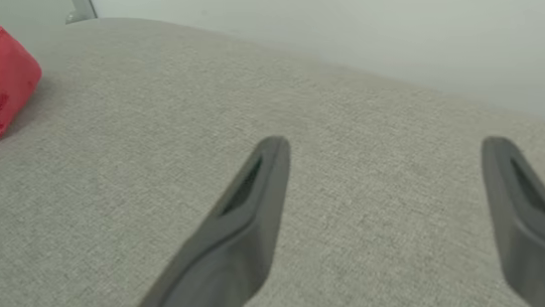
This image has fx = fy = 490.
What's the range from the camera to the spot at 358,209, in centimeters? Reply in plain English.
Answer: 25.5 centimetres, roughly.
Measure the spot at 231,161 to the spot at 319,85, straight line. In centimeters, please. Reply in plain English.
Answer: That's roughly 12.0 centimetres.
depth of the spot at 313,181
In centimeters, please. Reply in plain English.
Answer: Its depth is about 27.9 centimetres.
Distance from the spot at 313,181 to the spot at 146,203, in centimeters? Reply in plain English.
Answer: Estimated: 9.2 centimetres.
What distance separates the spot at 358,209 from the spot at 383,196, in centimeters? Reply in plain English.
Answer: Straight line: 1.6 centimetres.
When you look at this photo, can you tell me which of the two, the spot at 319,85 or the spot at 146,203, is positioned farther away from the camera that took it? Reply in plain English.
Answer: The spot at 319,85 is the farther one.
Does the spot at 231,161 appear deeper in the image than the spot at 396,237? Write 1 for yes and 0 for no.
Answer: 1
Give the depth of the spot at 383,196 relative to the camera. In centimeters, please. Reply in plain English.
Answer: Somewhere near 26.0 centimetres.
